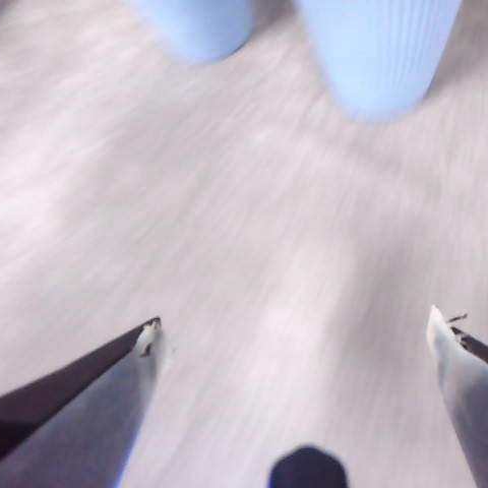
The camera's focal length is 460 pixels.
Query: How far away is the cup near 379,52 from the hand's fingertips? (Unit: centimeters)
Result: 11.2 cm
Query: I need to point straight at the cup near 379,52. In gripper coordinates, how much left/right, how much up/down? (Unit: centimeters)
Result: 3.1 cm to the right; 7.7 cm up
